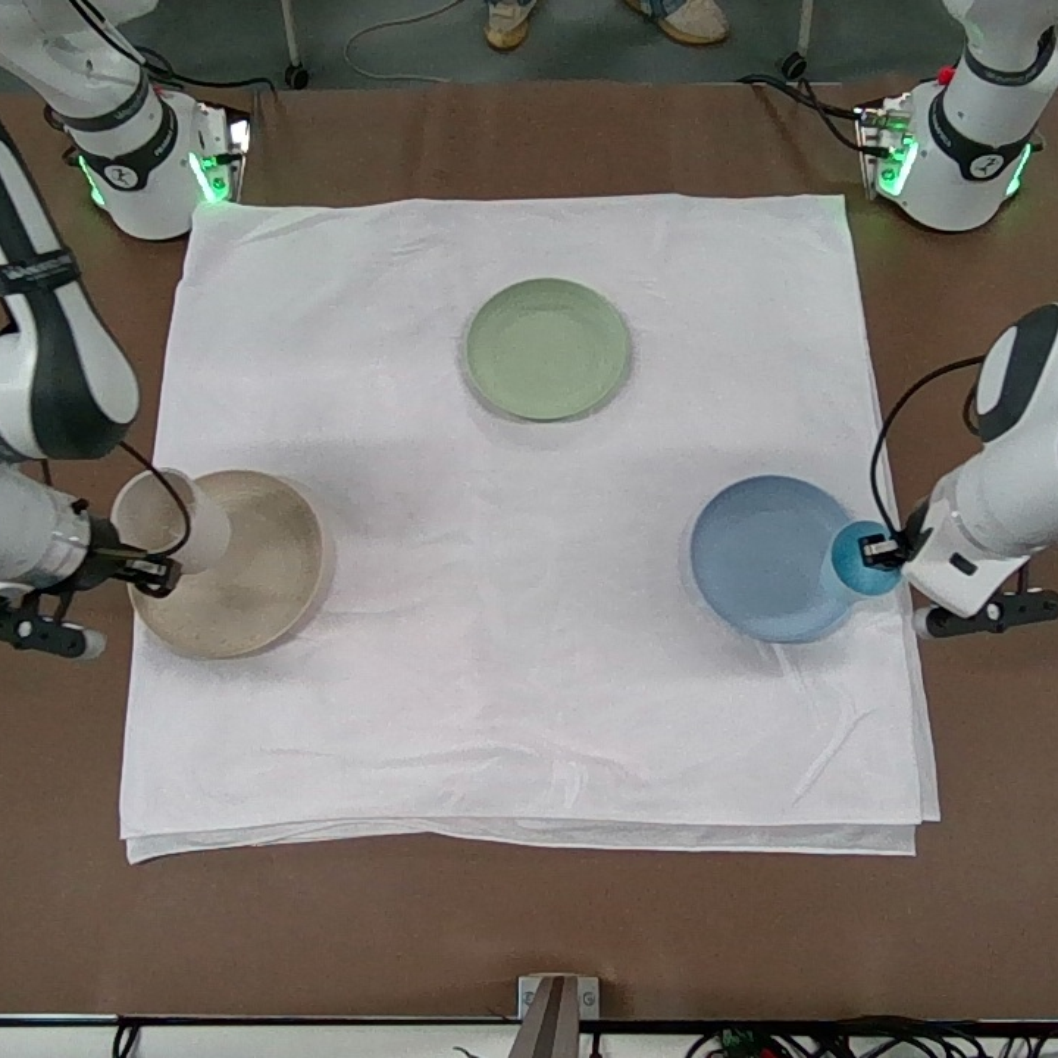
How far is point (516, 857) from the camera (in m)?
1.014
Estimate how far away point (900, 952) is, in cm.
97.4
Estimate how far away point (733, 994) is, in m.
0.962
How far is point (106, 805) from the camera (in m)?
1.036
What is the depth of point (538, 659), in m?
1.084
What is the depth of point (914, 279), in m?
1.251
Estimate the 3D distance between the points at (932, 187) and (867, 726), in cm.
69.5
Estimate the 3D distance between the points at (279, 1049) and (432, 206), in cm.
100.0
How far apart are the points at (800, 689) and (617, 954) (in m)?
0.336
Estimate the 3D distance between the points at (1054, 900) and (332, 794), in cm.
75.1
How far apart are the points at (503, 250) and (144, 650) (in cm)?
65.8
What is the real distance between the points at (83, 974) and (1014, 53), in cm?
135.3
